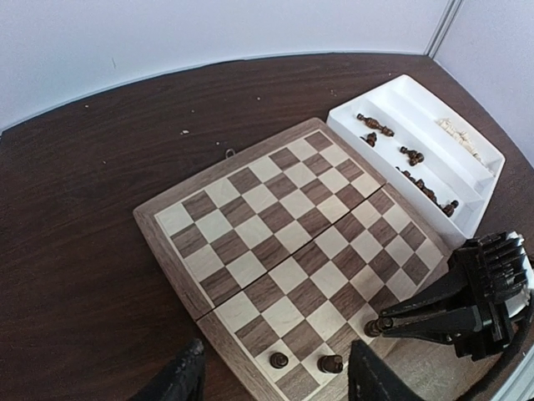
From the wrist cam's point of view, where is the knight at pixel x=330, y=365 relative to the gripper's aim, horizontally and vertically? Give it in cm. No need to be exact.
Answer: 5 cm right; 12 cm down
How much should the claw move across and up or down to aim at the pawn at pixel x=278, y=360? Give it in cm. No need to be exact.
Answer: 0 cm right; 13 cm down
